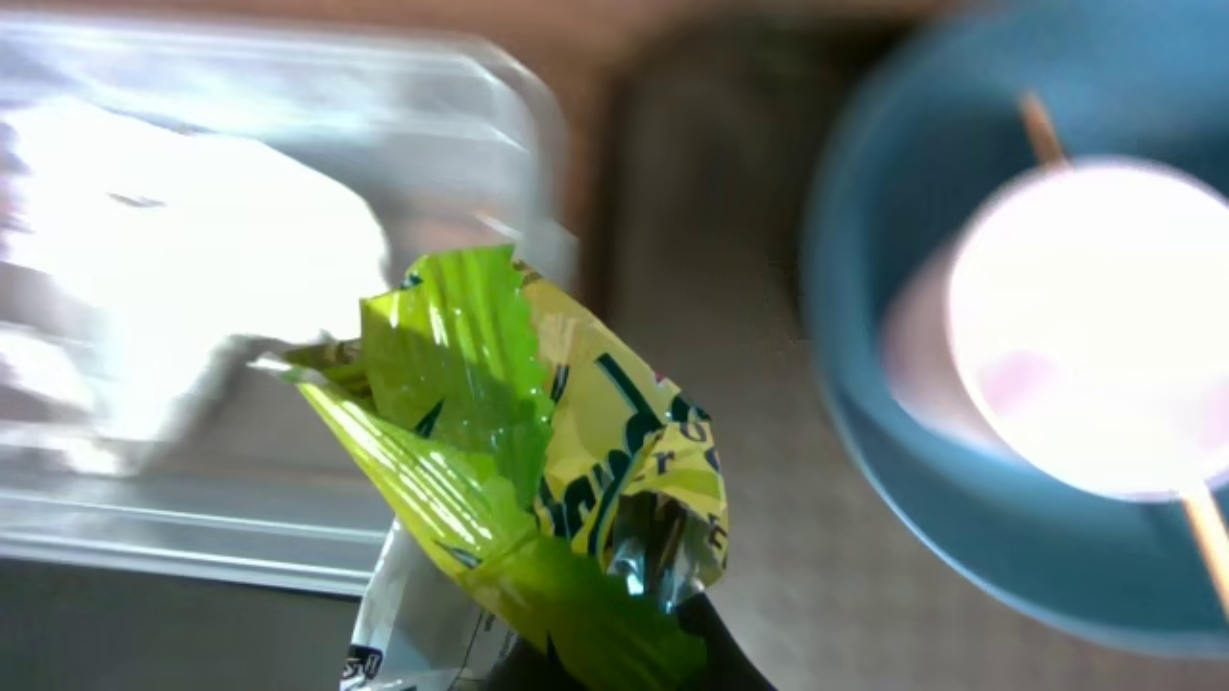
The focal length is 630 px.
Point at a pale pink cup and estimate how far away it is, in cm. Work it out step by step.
Pixel: (1057, 327)
Opposite edges: (1055, 167), (1055, 476)
Size in pixels = 476 - 167 = 309 px
Actual size ~ 7.3 cm
Distance = focal length * actual size / size in pixels = 630 * 7.3 / 309 = 14.9 cm
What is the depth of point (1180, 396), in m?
0.143
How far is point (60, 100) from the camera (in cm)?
19.2
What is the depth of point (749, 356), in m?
0.234
